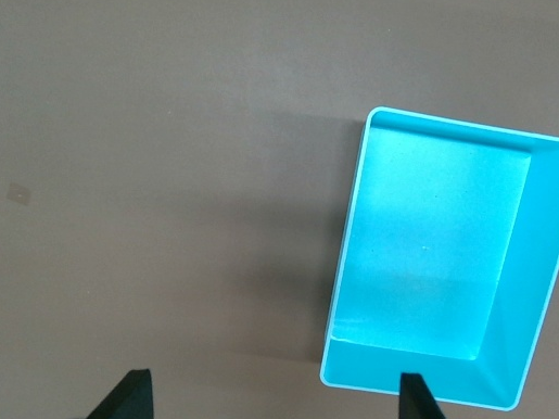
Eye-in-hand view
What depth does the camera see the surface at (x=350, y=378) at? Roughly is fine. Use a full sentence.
The distance between the lens and the surface at (x=350, y=378) is 51 cm.
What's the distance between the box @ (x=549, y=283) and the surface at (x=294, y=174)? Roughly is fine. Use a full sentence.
The box @ (x=549, y=283) and the surface at (x=294, y=174) are 33 cm apart.
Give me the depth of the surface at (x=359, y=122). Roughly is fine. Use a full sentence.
The distance from the camera to the surface at (x=359, y=122) comes out to 53 cm.
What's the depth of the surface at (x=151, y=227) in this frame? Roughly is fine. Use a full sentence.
The distance between the lens and the surface at (x=151, y=227) is 57 cm.
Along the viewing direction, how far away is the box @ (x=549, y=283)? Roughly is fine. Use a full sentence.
Looking through the camera, the box @ (x=549, y=283) is about 45 cm away.
